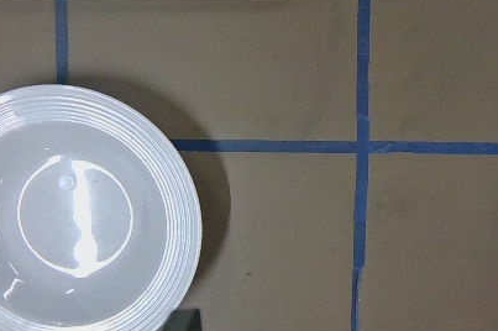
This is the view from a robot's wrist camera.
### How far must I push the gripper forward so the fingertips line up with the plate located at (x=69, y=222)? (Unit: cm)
I'd say 31.1 centimeters.

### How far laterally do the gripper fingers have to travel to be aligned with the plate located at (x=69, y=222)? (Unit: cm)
Probably 23.0 centimeters left.

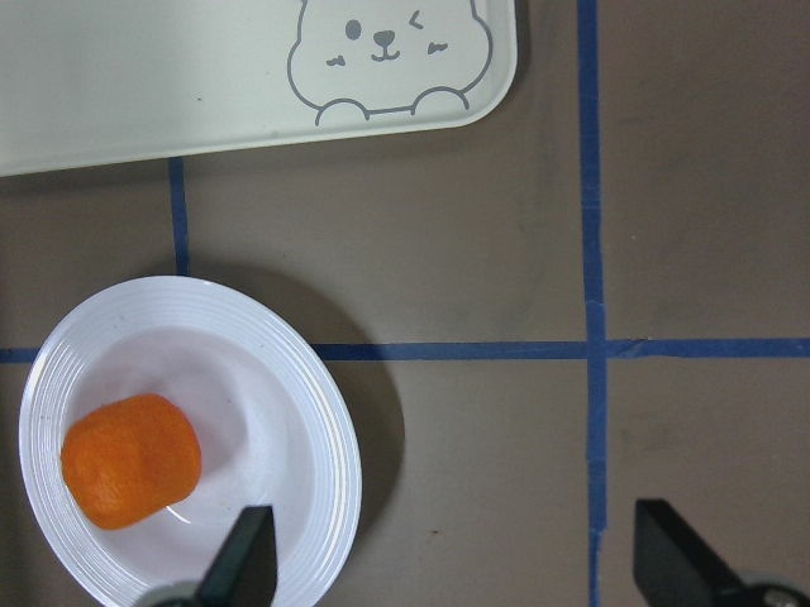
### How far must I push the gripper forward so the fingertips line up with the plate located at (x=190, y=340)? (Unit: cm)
I'd say 19.0 centimeters.

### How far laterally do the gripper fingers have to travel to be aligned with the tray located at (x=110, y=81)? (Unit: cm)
Probably 19.4 centimeters left.

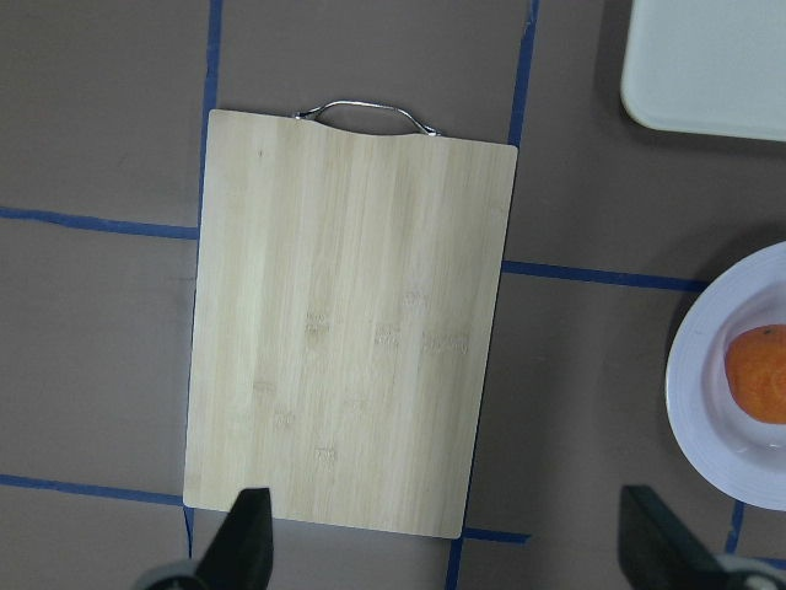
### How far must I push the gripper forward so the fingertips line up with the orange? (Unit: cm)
I'd say 27.1 centimeters.

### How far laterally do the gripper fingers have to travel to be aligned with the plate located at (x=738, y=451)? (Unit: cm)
Probably 26.6 centimeters right.

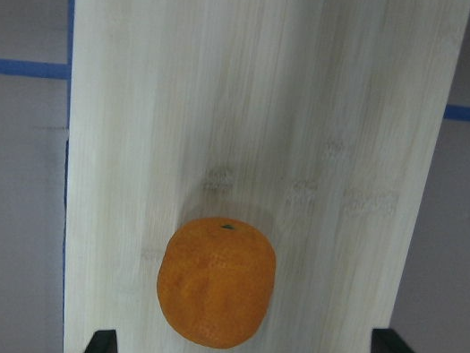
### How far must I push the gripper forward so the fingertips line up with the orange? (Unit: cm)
I'd say 6.9 centimeters.

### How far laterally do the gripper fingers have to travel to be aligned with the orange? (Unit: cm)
Probably 0.9 centimeters left.

